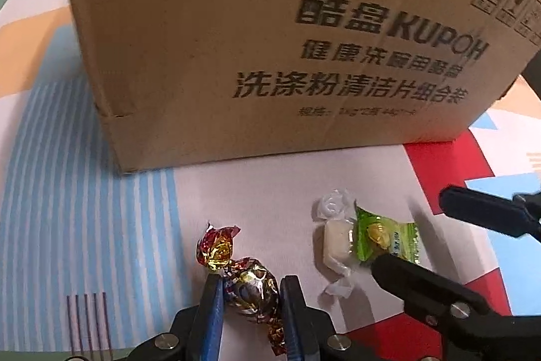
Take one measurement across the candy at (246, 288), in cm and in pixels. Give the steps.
Physical size ~ 2.0 cm
Endpoints: (227, 302), (269, 272)
Apparent size = sqrt((269 - 227)**2 + (302 - 272)**2) = 52 px
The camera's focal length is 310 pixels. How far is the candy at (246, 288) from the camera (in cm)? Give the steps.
Distance from the camera = focal length * physical size / apparent size = 310 * 2.0 / 52 = 11.9 cm
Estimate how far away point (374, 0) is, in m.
0.078
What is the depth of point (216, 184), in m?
0.150
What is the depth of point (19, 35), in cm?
18.8
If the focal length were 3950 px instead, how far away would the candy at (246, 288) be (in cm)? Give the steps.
Distance from the camera = focal length * physical size / apparent size = 3950 * 2.0 / 52 = 151.9 cm
